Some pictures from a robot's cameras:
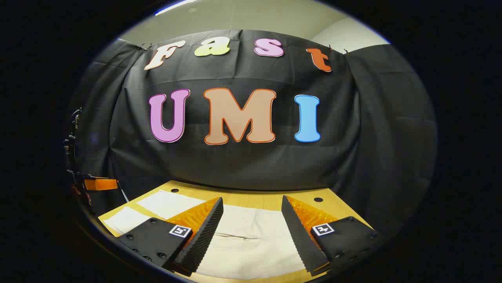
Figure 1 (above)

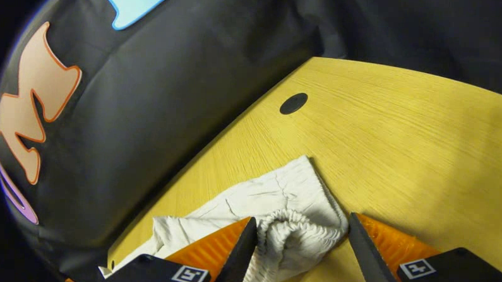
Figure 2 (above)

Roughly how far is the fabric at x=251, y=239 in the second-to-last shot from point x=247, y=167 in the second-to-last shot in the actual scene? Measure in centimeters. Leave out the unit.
41.7
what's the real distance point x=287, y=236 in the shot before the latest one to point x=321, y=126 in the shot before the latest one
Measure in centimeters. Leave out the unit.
65.4
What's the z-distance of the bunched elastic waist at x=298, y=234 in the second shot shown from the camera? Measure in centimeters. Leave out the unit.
12.7
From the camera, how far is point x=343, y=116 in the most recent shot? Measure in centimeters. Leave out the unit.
23.3
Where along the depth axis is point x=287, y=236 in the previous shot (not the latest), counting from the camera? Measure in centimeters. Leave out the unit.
32.9
